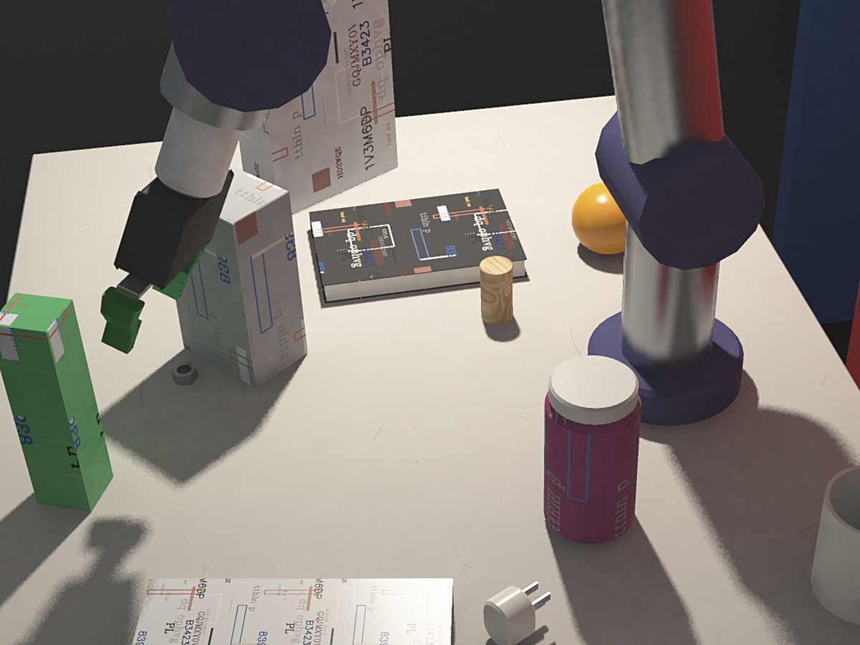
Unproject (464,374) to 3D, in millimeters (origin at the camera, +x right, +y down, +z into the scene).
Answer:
(29, 44, 1223)

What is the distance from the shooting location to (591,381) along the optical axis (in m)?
1.00

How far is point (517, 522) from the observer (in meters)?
1.08

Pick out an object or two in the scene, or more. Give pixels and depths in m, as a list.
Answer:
- box (53, 401): 1.041 m
- nut (185, 373): 1.223 m

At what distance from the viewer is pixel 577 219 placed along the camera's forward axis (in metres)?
1.34

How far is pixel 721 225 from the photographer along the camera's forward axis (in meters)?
1.06

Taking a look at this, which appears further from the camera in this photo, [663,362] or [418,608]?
[663,362]

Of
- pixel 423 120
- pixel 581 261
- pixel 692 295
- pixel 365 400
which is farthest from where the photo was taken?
pixel 423 120

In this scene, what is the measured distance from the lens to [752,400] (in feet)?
3.87

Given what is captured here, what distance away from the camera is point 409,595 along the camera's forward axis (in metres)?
0.98

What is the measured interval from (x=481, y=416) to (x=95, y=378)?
33.8cm

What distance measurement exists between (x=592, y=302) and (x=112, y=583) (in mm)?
502

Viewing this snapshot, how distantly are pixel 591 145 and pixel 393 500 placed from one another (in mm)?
573

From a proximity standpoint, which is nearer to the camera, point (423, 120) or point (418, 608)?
point (418, 608)

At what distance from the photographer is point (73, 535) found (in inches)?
42.71

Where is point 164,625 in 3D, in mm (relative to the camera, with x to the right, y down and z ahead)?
(-180, 205, 973)

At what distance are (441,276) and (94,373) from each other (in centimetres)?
32.4

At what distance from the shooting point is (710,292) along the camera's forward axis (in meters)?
1.12
